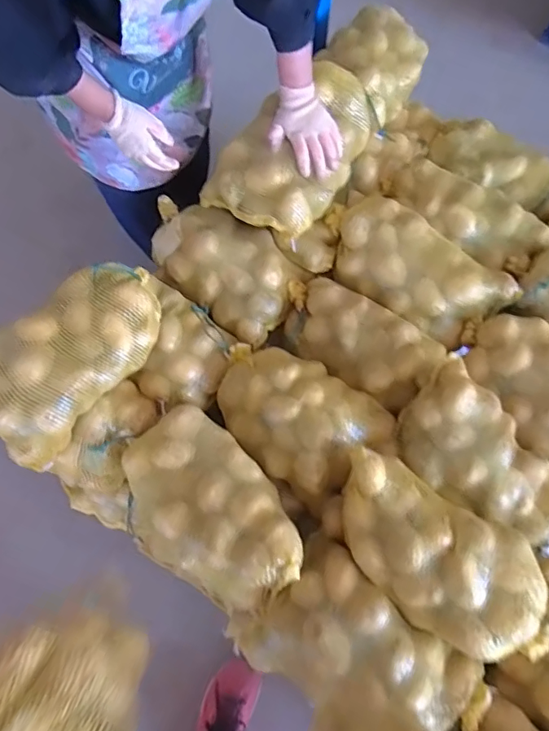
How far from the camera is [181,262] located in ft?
3.205

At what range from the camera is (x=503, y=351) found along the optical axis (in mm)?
872

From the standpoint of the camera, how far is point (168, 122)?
1030mm

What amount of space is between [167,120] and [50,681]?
0.992 metres

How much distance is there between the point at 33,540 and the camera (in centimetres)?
152.9

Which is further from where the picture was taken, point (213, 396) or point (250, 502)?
point (213, 396)

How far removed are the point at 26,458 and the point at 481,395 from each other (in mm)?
720

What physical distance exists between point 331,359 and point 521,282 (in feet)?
1.246

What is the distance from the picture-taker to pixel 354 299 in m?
0.925

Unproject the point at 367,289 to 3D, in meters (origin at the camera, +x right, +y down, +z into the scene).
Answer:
(0.183, -0.150, 0.970)

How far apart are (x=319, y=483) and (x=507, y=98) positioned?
2226 millimetres

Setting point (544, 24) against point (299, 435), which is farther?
point (544, 24)

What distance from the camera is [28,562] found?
1523 millimetres

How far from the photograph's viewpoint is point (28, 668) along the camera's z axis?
408 mm

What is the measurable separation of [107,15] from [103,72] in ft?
0.753

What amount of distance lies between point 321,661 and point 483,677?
25.0 centimetres

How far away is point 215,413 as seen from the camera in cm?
94.5

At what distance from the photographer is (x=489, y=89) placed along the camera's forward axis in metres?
2.279

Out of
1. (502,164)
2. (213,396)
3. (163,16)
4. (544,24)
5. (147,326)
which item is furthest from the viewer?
(544,24)

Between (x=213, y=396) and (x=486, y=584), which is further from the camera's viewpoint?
(x=213, y=396)

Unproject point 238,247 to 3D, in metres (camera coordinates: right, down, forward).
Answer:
(-0.070, -0.229, 0.954)

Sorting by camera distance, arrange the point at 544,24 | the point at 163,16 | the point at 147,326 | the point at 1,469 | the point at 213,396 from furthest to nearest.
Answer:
the point at 544,24
the point at 1,469
the point at 213,396
the point at 147,326
the point at 163,16

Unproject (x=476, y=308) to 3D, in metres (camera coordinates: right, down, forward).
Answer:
(0.378, -0.106, 0.923)
